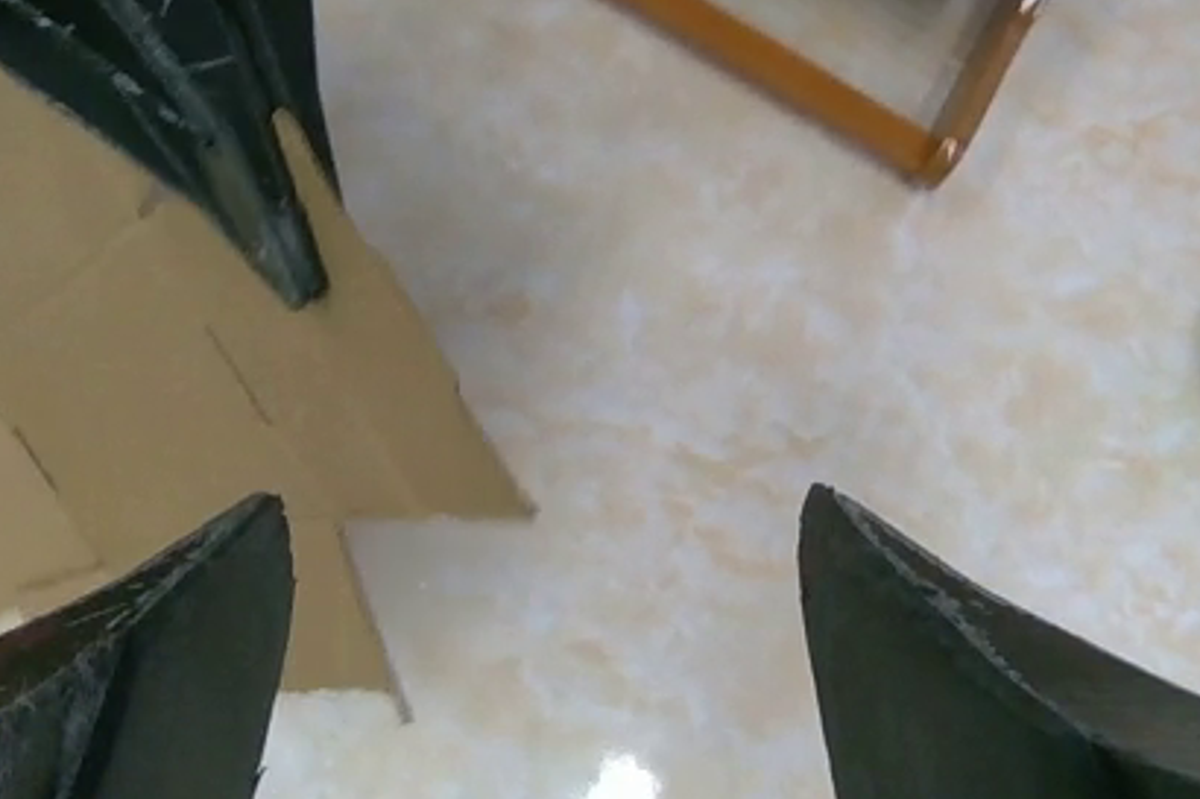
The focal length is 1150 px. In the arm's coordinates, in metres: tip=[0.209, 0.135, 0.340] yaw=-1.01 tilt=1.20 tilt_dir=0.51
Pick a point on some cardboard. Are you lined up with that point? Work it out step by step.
Cardboard: at (118, 384)
Going straight down, the gripper lands at: (437, 671)
Offset right in the picture: about -0.094 m
Offset up in the picture: about 0.063 m
Picture right, in the arm's axes = (cos(yaw), sin(yaw)) = (cos(-1.01), sin(-1.01)) = (0.532, -0.847)
Picture up, in the arm's axes = (-sin(yaw), cos(yaw)) = (0.847, 0.532)
Move = offset right * picture right + offset up * picture up = -0.094 * (0.532, -0.847) + 0.063 * (0.847, 0.532) = (0.003, 0.113) m
Goal = tip + move = (0.209, 0.135) + (0.003, 0.113) = (0.212, 0.248) m
Distance to move = sqrt(0.003^2 + 0.113^2) = 0.113 m
Lined up (within 0.02 m)? 0.113 >= 0.02, so no
